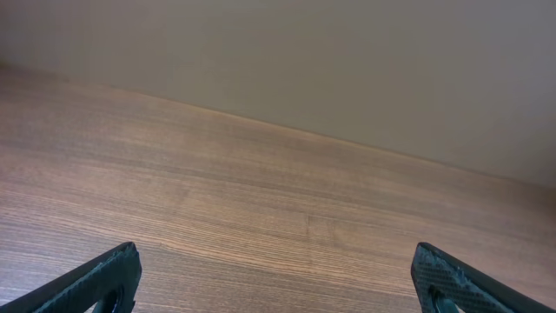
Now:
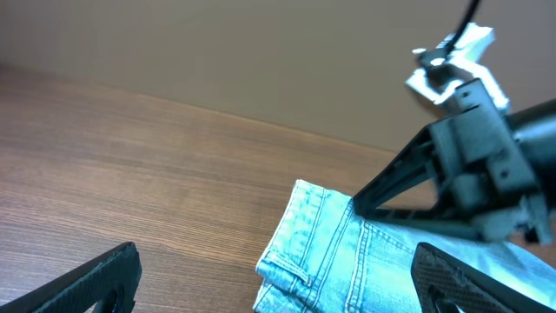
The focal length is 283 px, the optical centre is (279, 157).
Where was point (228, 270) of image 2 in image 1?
[229, 270]
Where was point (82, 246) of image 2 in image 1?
[82, 246]
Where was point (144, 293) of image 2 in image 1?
[144, 293]
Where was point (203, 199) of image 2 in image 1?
[204, 199]
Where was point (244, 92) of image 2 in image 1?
[244, 92]
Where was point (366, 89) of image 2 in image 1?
[366, 89]
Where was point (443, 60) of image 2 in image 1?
moved
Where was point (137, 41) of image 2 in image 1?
[137, 41]
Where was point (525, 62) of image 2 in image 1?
[525, 62]
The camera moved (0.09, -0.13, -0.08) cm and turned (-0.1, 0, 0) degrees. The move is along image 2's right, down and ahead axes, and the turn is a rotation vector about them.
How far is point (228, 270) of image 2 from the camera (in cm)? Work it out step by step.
Same point in image 1: (229, 270)
Lens distortion: small
Corrected for the turn = (229, 270) rotated by (0.1, 0, 0) degrees = (229, 269)
Shift in x = 229 - 228 = 1 px, too small to triangulate
Depth ~ 28.4 cm
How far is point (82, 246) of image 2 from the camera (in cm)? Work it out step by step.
Same point in image 1: (82, 246)
Lens distortion: small
Corrected for the turn = (82, 246) rotated by (0.1, 0, 0) degrees = (82, 245)
Shift in y = 245 - 246 = -1 px, too small to triangulate
Depth ~ 26.7 cm
